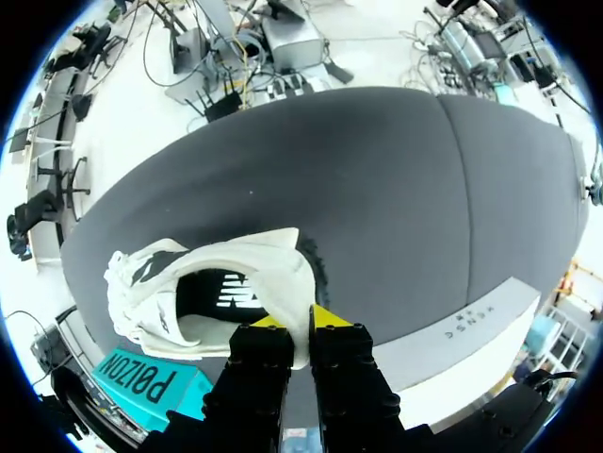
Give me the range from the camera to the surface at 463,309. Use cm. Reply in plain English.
Looks like 25.8 centimetres.
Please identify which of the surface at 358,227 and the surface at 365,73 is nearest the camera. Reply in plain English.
The surface at 358,227, by the look of it.
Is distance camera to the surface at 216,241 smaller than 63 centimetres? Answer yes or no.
Yes.
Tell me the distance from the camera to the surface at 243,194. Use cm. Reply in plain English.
That's 24.2 centimetres.
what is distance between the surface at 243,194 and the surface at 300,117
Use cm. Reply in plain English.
12.2 centimetres or so.
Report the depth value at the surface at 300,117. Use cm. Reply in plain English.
I'd estimate 22.2 centimetres.
